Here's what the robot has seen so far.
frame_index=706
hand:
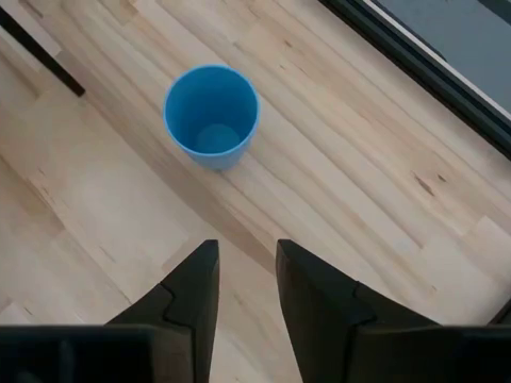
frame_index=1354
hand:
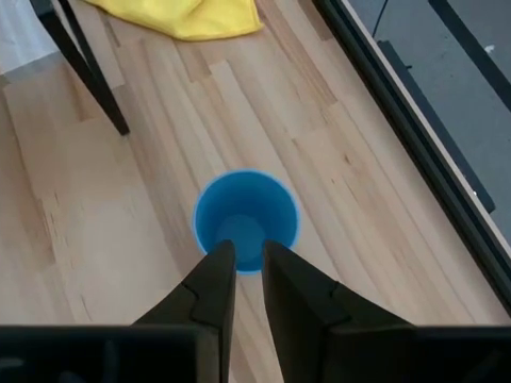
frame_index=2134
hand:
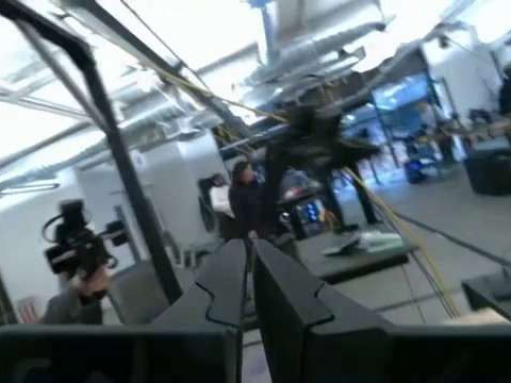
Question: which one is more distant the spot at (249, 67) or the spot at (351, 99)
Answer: The spot at (351, 99)

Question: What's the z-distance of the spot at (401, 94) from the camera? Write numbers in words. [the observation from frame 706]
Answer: Forty centimetres

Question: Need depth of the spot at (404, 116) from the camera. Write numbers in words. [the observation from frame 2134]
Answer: Five hundred twenty-eight centimetres

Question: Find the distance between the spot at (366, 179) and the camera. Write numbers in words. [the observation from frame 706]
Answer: Thirty-eight centimetres

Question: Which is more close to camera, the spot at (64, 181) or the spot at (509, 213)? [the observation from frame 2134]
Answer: The spot at (509, 213)

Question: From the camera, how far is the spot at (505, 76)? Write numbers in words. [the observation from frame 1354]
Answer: One hundred fifty-one centimetres

